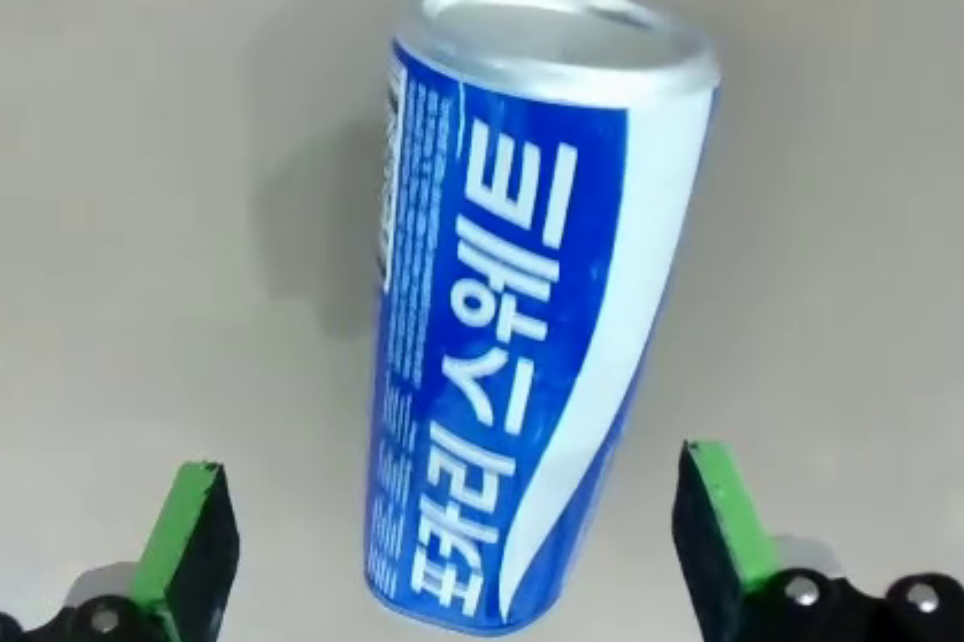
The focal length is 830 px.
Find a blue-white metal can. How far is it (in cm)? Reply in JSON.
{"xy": [548, 100], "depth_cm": 10.7}
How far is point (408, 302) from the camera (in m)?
0.137
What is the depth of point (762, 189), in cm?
16.0
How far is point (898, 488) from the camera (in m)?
0.190
